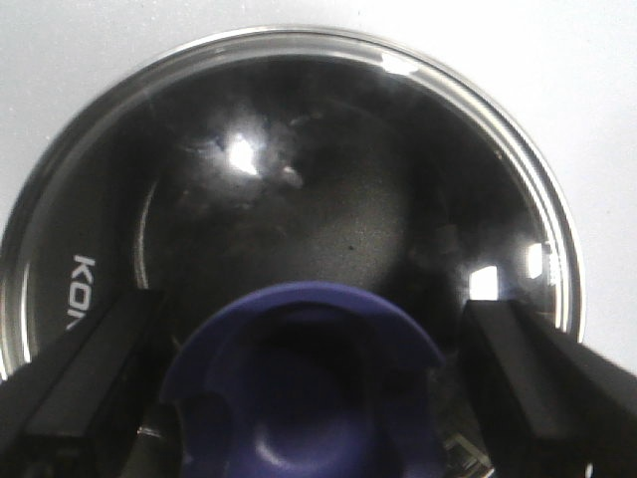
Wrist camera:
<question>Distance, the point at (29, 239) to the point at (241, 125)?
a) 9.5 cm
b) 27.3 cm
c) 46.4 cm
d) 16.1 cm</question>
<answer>a</answer>
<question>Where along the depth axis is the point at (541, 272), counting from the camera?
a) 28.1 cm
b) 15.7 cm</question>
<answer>b</answer>
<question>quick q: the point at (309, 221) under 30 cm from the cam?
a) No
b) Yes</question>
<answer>b</answer>
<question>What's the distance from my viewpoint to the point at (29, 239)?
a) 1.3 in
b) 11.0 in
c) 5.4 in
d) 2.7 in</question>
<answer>c</answer>
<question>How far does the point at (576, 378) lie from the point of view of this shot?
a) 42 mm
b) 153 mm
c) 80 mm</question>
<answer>c</answer>
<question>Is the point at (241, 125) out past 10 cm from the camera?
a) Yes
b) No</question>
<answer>a</answer>
